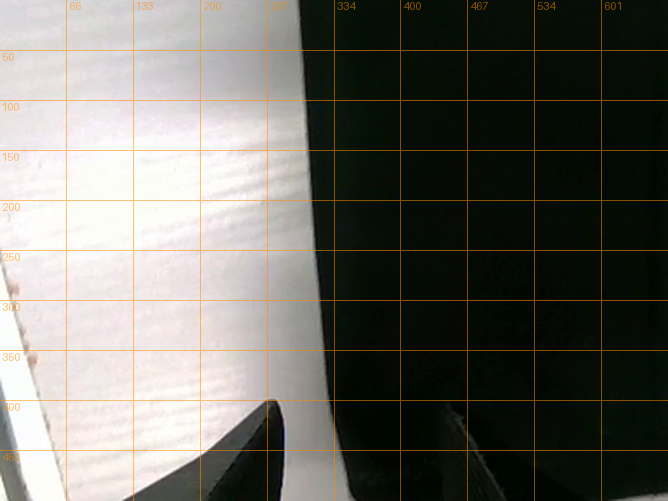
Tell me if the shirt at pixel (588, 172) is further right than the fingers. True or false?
True.
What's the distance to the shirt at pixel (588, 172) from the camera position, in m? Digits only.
0.159
